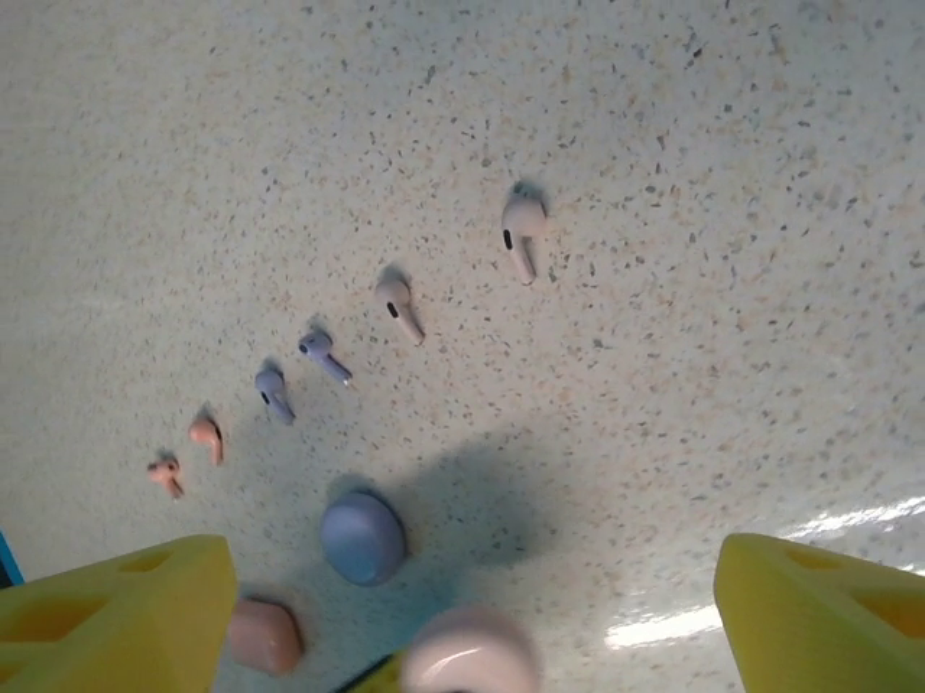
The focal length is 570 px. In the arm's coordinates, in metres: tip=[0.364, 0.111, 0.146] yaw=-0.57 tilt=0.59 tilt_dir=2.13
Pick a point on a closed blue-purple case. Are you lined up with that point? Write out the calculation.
Closed blue-purple case: pixel (362, 537)
Spot straight below the gripper: (663, 376)
Error right in the image ≈ -0.135 m
Error up in the image ≈ -0.097 m
Image right, in the arm's axes = (cos(yaw), sin(yaw)) = (cos(-0.57), sin(-0.57)) = (0.842, -0.540)
Image up, in the arm's axes = (-sin(yaw), cos(yaw)) = (0.540, 0.842)
Move = error right * image right + error up * image up = -0.135 * (0.842, -0.540) + (-0.097) * (0.540, 0.842) = (-0.166, -0.009) m
Goal = tip + move = (0.364, 0.111) + (-0.166, -0.009) = (0.198, 0.102) m
Length of the move = sqrt((-0.166)^2 + (-0.009)^2) = 0.166 m
Lined up (within 0.02 m)? 0.166 >= 0.02, so no
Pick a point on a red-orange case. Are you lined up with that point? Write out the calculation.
Red-orange case: pixel (265, 637)
Spot straight below the gripper: (663, 376)
Error right in the image ≈ -0.223 m
Error up in the image ≈ -0.194 m
Image right, in the arm's axes = (cos(yaw), sin(yaw)) = (cos(-0.57), sin(-0.57)) = (0.842, -0.540)
Image up, in the arm's axes = (-sin(yaw), cos(yaw)) = (0.540, 0.842)
Move = error right * image right + error up * image up = -0.223 * (0.842, -0.540) + (-0.194) * (0.540, 0.842) = (-0.293, -0.043) m
Goal = tip + move = (0.364, 0.111) + (-0.293, -0.043) = (0.071, 0.068) m
Length of the move = sqrt((-0.293)^2 + (-0.043)^2) = 0.296 m
Lined up (within 0.02 m)? 0.296 >= 0.02, so no
